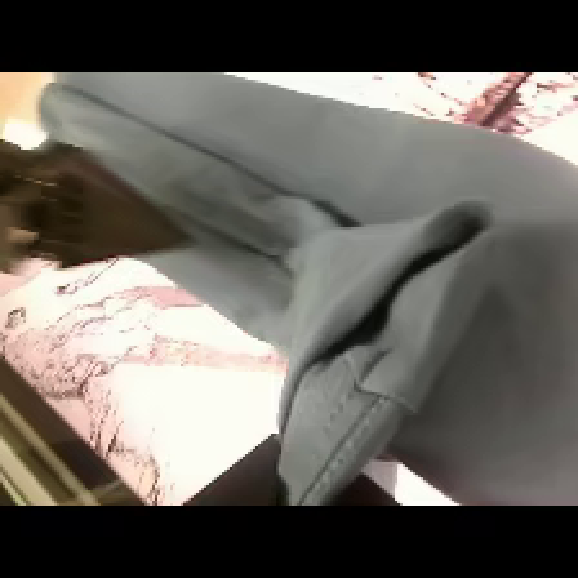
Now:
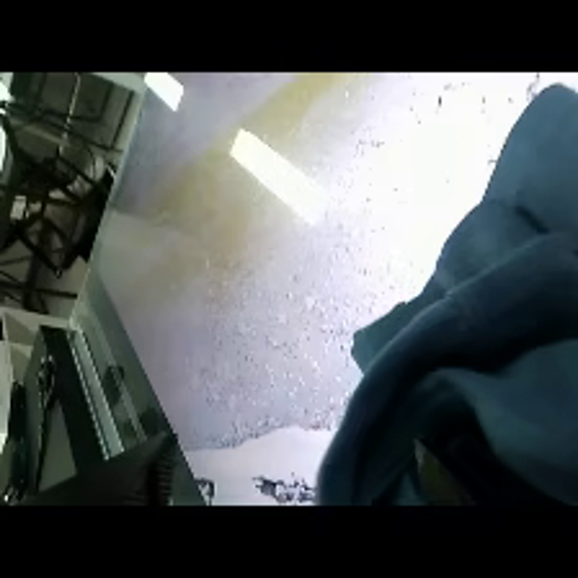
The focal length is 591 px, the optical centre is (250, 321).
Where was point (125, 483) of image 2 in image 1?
on the gripper
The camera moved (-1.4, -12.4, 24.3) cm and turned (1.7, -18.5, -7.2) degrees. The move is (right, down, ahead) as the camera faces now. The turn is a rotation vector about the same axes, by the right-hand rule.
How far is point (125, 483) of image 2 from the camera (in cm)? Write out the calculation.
In image 1: it moves with the camera, so can't triangulate
Estimated depth ≈ 12.5 cm
